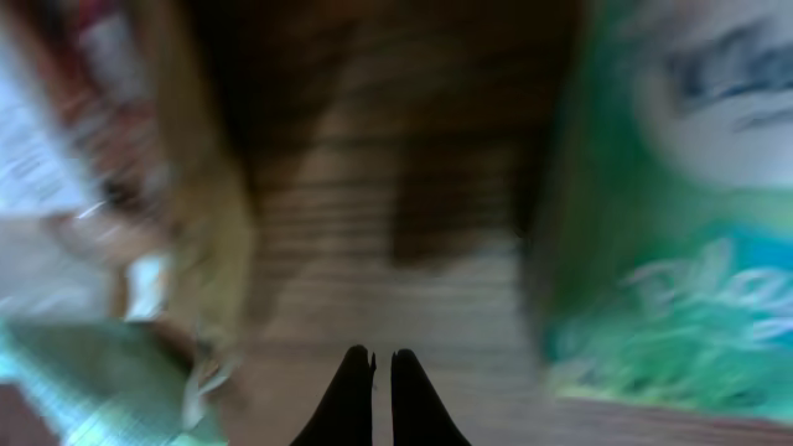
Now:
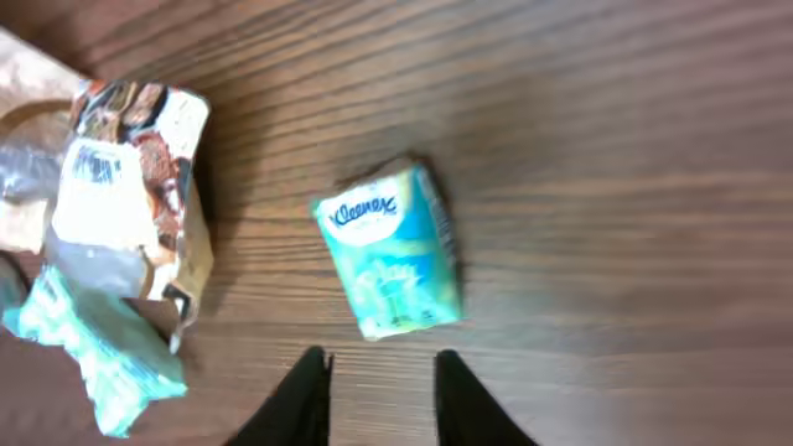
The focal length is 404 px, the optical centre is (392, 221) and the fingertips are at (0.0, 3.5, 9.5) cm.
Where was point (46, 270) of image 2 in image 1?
out of view
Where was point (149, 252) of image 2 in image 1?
[87, 229]
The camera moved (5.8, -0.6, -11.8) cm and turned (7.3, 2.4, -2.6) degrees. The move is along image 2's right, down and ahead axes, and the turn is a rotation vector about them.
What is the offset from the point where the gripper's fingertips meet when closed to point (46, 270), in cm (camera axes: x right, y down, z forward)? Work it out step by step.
Match in image 1: out of view, so can't triangulate
Depth by eye ≈ 24.1 cm
Right of the camera ≈ -21.0 cm
Down from the camera ≈ 3.0 cm
From the fingertips = (right, down, depth) - fingertips = (-21.0, 3.0, 24.1) - (0.0, 3.5, 9.5) = (-21.0, -0.5, 14.6) cm
Between the fingers? no
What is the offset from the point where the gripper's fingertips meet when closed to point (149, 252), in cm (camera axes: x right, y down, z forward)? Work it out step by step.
Match in image 1: (87, 229)
Lens distortion: small
With the camera's turn undone = (87, 229) rotated by (-7.3, -2.4, 2.6) degrees = (55, 267)
Shift in x = 55 - 149 = -94 px
Pixels from centre = 55 - 392 = -337 px
Depth = (focal length · move right - pixels from centre · move ahead) / shift = (404 · 5.8 - (-337) · (-11.8)) / (-94) = (2343.2 - 3976.6) / (-94) = -1633.4 / (-94) = 17.4 cm
Right of the camera = (x - centre x) · depth / focal length = (149 - 392) · 17.4 / 404 = -10.5 cm
Down from the camera = (y - centre y) · depth / focal length = (252 - 221) · 17.4 / 404 = 1.3 cm
From the fingertips = (right, down, depth) - fingertips = (-10.5, 1.3, 17.4) - (0.0, 3.5, 9.5) = (-10.5, -2.2, 7.9) cm
Between the fingers? no
